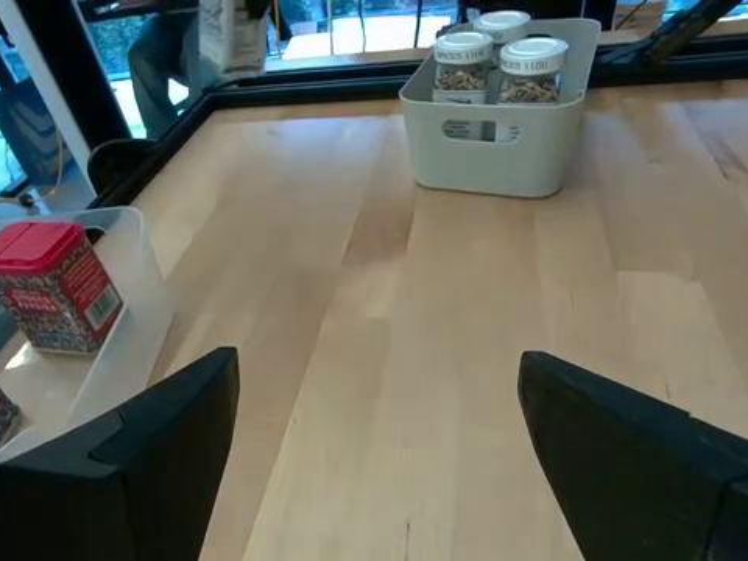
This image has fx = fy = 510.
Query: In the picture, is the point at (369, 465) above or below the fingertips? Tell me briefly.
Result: In the picture, the point at (369, 465) is below the fingertips.
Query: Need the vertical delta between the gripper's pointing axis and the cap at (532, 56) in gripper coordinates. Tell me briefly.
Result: 8.6 centimetres up relative to the gripper axis.
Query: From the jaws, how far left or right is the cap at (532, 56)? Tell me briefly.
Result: Maybe 13.2 centimetres right.
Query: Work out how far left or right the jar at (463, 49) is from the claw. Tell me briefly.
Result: Best guess: 9.6 centimetres right.
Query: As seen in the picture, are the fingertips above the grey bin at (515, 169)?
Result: No.
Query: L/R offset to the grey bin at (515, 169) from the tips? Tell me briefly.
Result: 13.9 centimetres right, roughly.
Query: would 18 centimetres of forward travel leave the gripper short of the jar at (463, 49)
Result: yes
